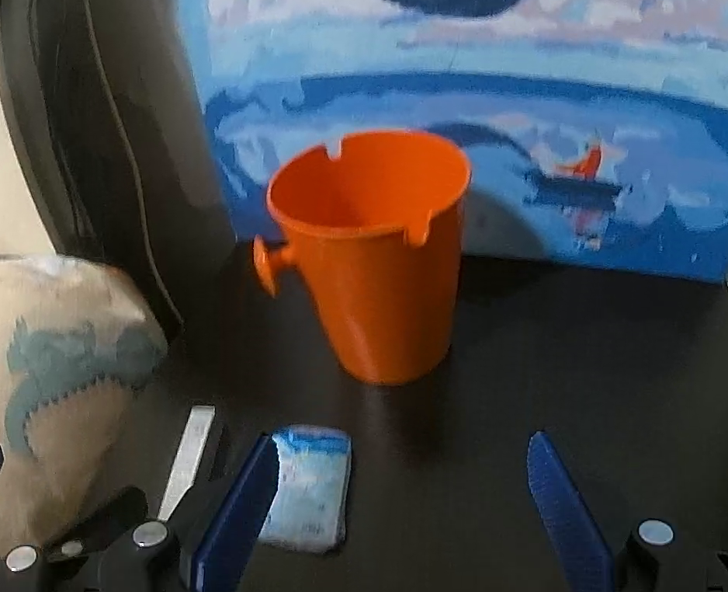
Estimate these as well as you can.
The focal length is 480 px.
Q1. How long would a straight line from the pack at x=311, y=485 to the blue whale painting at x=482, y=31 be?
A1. approx. 33.2 cm

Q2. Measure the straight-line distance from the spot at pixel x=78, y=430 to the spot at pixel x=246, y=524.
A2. approx. 31.7 cm

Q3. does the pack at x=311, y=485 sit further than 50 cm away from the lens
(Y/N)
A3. N

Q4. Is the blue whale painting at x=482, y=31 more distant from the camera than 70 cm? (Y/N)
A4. N

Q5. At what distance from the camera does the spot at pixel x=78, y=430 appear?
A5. approx. 32.6 cm

